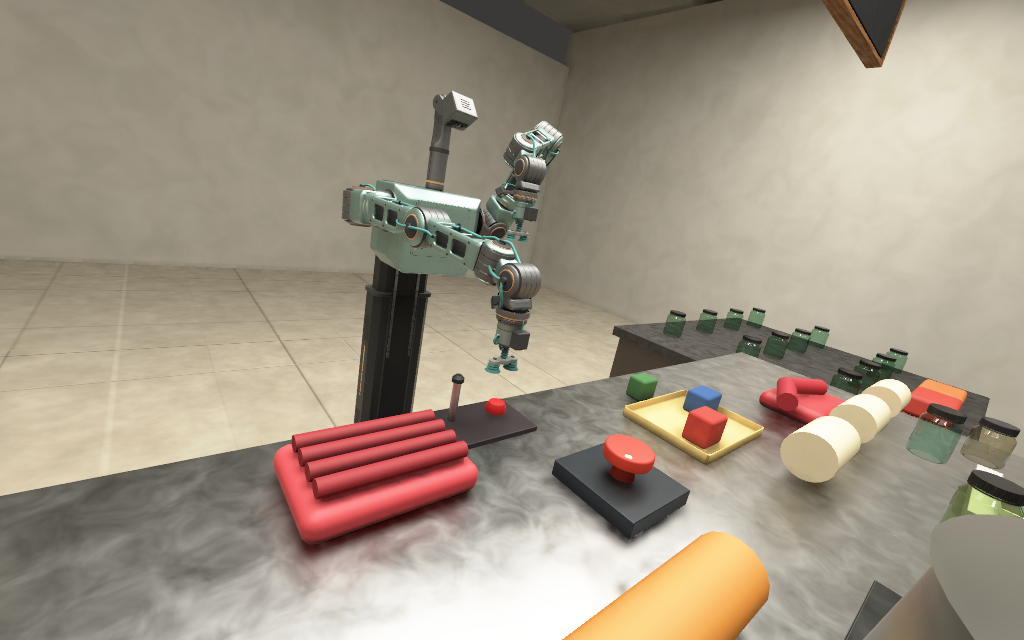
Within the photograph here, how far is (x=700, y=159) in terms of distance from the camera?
5267mm

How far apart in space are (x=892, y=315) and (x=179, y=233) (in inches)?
277.99

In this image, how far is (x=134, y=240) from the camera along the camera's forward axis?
425.1 centimetres

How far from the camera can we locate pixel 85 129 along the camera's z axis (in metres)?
3.81

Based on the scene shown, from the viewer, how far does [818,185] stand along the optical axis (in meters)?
4.35

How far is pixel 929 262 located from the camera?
375.2 centimetres

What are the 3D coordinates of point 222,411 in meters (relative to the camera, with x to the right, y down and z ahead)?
(-1.513, 0.478, 2.231)

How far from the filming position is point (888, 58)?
3.92 meters

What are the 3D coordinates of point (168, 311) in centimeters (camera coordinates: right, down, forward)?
(-269.1, -6.7, 334.4)

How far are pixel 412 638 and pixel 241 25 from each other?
561.3 centimetres

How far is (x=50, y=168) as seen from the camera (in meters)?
3.75

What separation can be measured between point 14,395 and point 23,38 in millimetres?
3355

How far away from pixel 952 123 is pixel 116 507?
556.6cm

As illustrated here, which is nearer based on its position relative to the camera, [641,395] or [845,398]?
[641,395]

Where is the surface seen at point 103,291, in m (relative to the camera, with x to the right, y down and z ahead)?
(-3.335, -0.233, 3.485)

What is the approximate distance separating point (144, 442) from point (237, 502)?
187.1 centimetres

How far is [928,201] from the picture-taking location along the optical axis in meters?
3.75

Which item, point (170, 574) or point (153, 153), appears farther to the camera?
point (153, 153)

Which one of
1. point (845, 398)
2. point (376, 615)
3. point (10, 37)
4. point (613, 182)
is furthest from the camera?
point (613, 182)

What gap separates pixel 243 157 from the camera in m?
4.58

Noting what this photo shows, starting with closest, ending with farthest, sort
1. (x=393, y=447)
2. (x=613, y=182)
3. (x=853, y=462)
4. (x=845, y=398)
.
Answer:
(x=393, y=447) < (x=853, y=462) < (x=845, y=398) < (x=613, y=182)

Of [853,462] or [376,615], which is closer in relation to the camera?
[376,615]

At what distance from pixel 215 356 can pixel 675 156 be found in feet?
17.77
